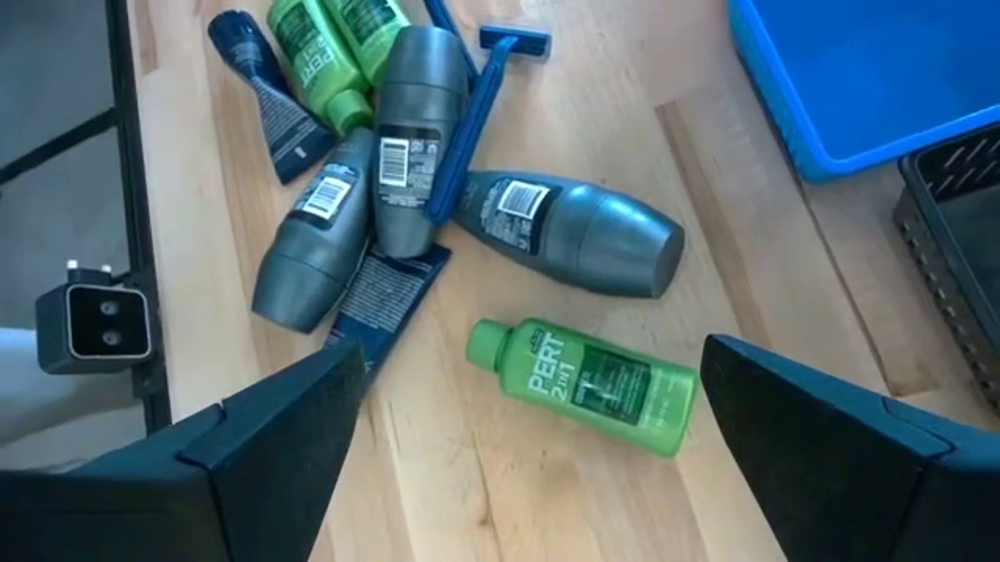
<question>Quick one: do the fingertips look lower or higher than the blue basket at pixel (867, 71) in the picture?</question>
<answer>lower</answer>
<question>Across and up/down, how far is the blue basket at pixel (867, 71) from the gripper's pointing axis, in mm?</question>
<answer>right: 151 millimeters, then up: 64 millimeters</answer>
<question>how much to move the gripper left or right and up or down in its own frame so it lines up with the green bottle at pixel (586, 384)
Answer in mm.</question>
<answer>right: 26 millimeters, then down: 59 millimeters</answer>
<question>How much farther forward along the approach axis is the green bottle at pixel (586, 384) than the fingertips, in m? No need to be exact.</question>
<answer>0.09 meters</answer>
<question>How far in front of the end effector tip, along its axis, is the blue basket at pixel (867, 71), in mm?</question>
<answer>143 millimeters</answer>
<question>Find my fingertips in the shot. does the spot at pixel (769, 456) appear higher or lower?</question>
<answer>lower</answer>
